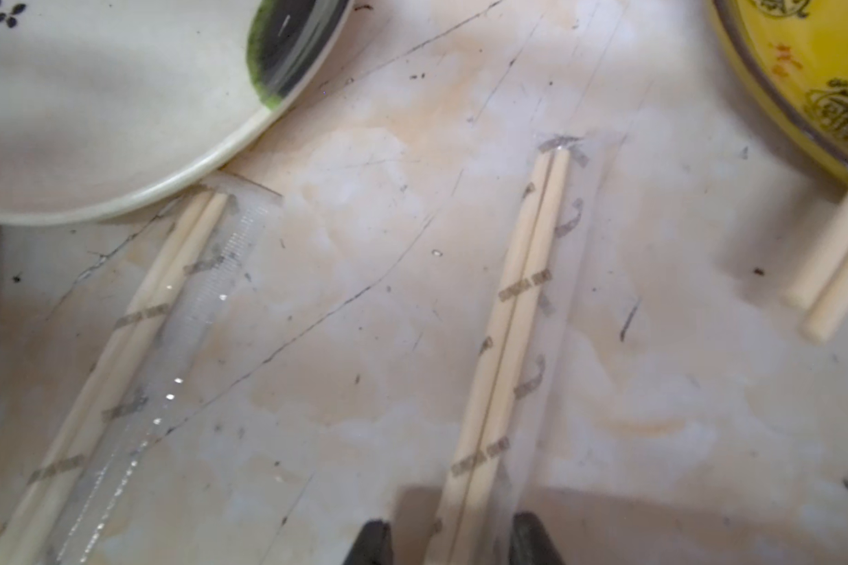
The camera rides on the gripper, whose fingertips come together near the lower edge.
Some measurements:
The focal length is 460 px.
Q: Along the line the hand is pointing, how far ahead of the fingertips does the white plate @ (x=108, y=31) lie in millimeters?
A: 109 millimeters.
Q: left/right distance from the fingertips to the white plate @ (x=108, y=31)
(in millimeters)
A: Left by 113 millimeters.
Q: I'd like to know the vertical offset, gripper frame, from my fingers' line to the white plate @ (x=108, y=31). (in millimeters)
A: Up by 93 millimeters.
